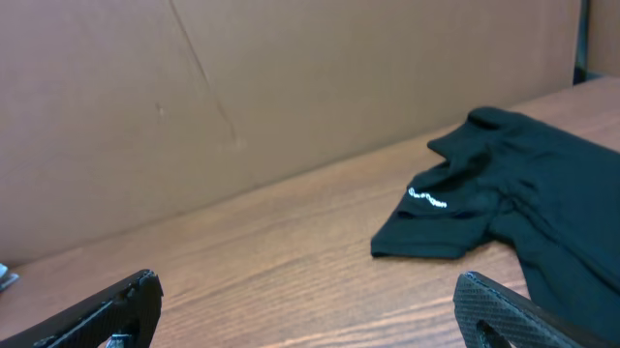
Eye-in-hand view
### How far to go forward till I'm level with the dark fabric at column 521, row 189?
23.9 cm

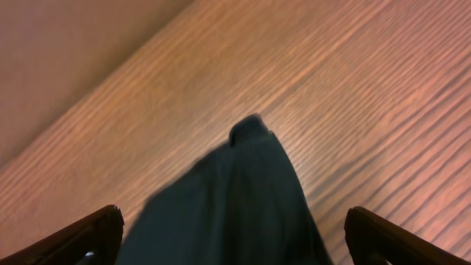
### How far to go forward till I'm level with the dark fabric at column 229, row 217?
9.6 cm

